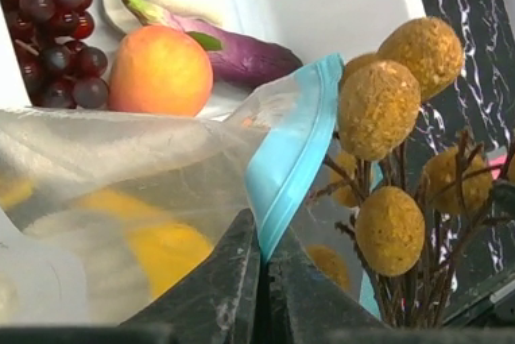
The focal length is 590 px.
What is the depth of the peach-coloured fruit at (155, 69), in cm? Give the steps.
Real size ~ 6.5 cm
Endpoints: (113, 67), (213, 73)
Size in pixels = sqrt((213 - 113)**2 + (73 - 67)**2) = 100 px
Distance from the camera = focal length * real size / size in pixels = 590 * 6.5 / 100 = 38.4 cm
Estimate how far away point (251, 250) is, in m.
0.11
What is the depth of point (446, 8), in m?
0.71
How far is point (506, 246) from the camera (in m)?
0.71
